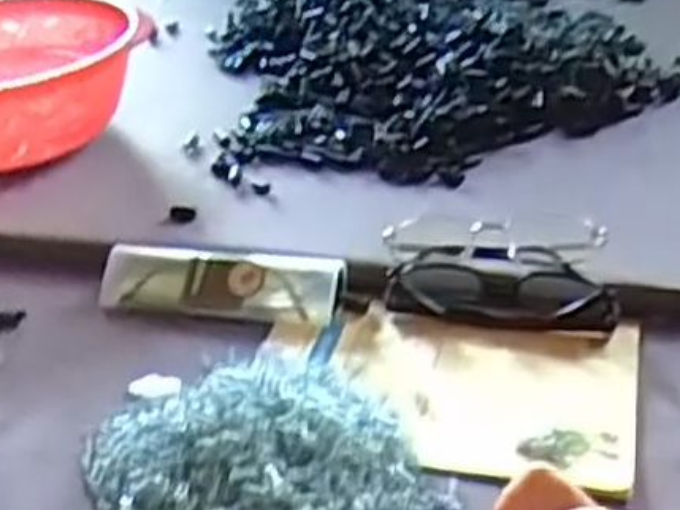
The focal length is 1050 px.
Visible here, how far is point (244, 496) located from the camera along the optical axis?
490 mm

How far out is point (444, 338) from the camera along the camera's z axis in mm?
625

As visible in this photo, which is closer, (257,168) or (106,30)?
(257,168)

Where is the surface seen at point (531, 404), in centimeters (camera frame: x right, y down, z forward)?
(10.2, 8.0, 56.9)

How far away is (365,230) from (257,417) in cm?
21.4

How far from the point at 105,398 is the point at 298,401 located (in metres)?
0.124

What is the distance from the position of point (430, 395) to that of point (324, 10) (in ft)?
1.709

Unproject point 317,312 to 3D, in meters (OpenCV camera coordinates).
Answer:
(-0.014, 0.036, 0.658)

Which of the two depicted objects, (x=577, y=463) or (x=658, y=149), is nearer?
(x=577, y=463)

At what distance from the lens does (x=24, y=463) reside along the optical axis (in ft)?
1.793

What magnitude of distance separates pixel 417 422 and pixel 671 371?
14.4 centimetres

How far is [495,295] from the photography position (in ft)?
2.126

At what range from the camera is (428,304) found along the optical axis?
2.095 feet

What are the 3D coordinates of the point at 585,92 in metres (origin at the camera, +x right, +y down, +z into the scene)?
(0.192, -0.127, 0.846)

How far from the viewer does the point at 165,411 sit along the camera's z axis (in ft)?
1.817

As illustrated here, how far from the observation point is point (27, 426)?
566 mm

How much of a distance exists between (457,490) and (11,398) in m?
0.255

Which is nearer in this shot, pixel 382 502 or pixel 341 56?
pixel 382 502

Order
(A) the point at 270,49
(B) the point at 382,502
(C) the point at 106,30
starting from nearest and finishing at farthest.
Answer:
(B) the point at 382,502 → (C) the point at 106,30 → (A) the point at 270,49

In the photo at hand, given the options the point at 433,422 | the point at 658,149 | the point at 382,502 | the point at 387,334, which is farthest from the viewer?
the point at 658,149

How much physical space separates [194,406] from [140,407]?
0.056m

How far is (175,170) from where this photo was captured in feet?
2.656

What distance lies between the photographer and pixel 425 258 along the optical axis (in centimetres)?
66.7
